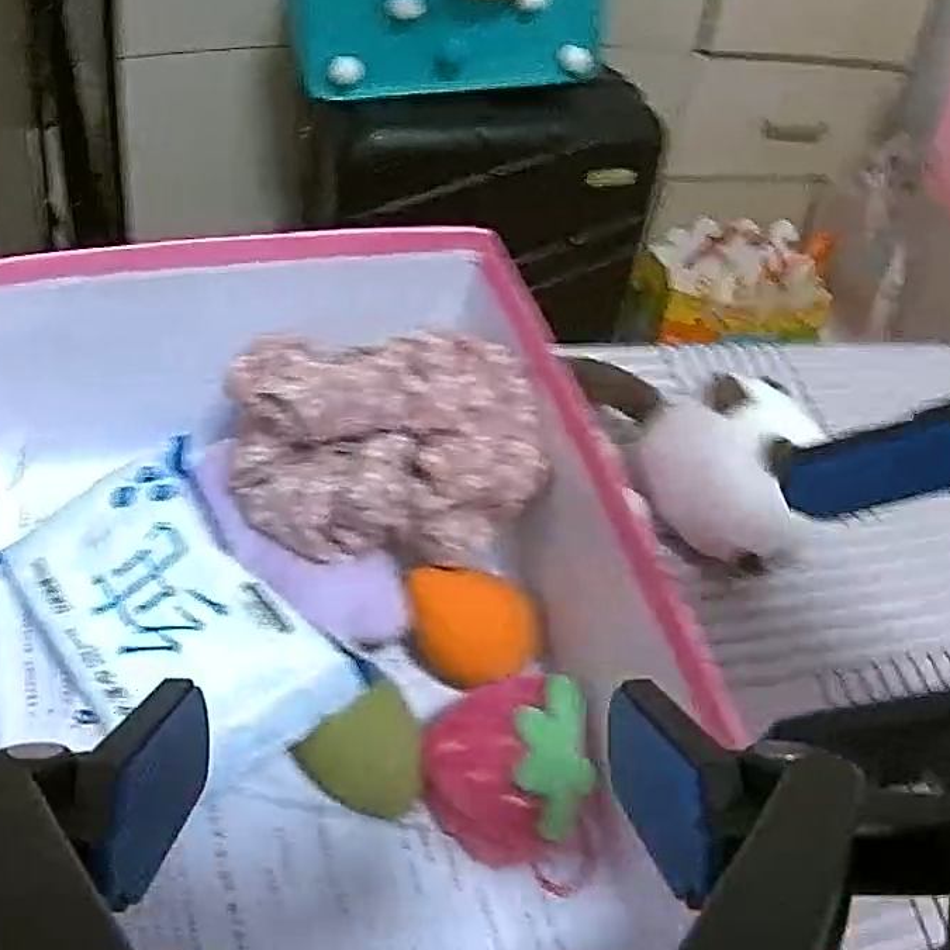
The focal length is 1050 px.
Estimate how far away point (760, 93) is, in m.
1.242
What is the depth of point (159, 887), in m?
0.310
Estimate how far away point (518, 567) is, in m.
0.387
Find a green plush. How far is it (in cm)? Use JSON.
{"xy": [366, 764], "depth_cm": 32.4}
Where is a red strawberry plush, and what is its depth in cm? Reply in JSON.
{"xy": [507, 764], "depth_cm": 31.8}
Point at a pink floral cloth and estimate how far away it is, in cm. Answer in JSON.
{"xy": [387, 438], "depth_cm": 34.9}
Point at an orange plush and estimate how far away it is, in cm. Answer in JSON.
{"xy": [472, 621], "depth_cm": 35.6}
